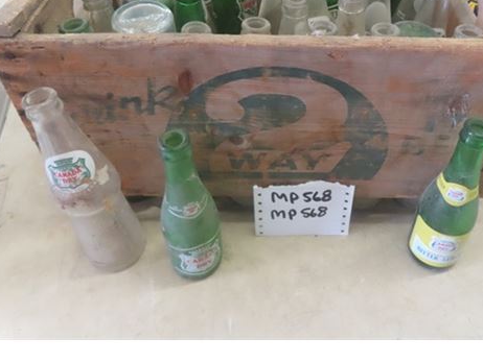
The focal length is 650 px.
More than 46 centimetres between the camera and the wooden crate at (284, 76)? Answer: Yes
Determine whether the green glass bottle at (187, 211) is positioned at a distance of less than 100 centimetres from the camera. Answer: Yes
Depth reading at the clear glass bottle at (85, 185)? (in cm) Round it. Leave out the unit. Answer: 59
